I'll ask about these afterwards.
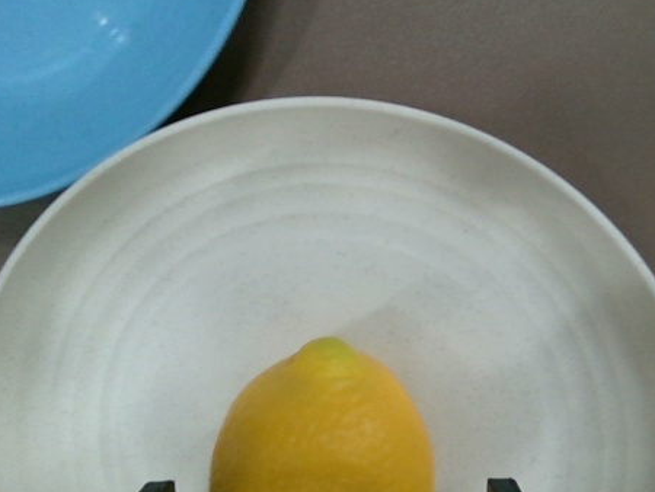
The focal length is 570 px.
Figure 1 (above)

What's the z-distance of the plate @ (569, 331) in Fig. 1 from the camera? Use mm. About 159 millimeters.
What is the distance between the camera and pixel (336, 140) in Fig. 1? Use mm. About 158 millimeters.
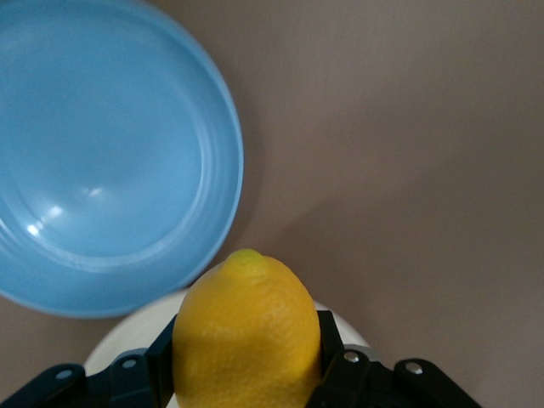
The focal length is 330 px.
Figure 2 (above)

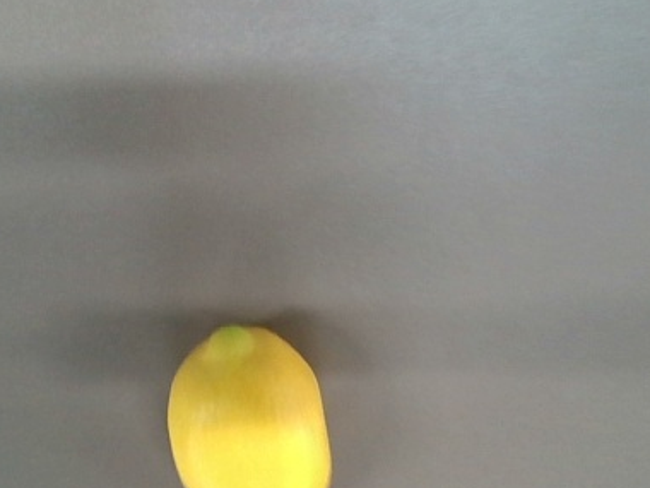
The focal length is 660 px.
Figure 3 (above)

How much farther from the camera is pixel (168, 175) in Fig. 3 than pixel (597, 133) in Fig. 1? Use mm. 90 millimeters.
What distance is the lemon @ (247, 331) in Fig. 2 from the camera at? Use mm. About 121 millimeters.
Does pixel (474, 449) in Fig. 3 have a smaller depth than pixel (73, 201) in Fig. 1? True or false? False.
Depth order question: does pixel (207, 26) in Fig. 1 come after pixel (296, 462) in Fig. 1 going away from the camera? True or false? True.
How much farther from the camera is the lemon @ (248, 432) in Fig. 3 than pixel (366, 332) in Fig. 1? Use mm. 59 millimeters.
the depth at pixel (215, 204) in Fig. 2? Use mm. About 214 millimeters.
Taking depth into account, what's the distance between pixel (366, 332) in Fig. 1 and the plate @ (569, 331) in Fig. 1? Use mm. About 61 millimeters.
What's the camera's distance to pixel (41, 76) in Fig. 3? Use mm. About 250 millimeters.
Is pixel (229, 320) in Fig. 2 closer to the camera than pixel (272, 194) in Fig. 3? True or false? True.
